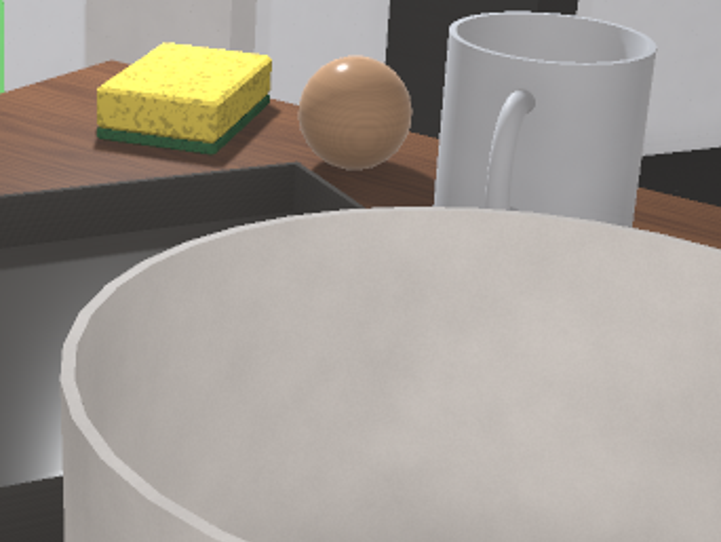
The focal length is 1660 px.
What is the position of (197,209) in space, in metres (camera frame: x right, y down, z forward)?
(-0.073, -0.027, 0.744)

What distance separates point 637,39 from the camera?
751 mm

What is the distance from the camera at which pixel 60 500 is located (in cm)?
48.8

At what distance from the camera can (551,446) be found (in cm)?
48.0

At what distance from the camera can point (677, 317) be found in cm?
45.2

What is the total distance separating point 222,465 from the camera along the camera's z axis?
0.45m

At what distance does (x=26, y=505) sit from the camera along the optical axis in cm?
48.3

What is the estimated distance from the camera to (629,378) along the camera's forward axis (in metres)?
0.47

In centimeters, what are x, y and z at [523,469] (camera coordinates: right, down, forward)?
(4.7, 5.7, 48.4)

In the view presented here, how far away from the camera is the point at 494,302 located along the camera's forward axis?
0.47 metres

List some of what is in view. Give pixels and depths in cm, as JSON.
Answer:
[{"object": "sponge", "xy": [184, 98], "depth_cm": 84.0}, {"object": "ball", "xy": [355, 112], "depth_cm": 80.5}, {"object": "mug", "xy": [544, 114], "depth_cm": 70.3}]
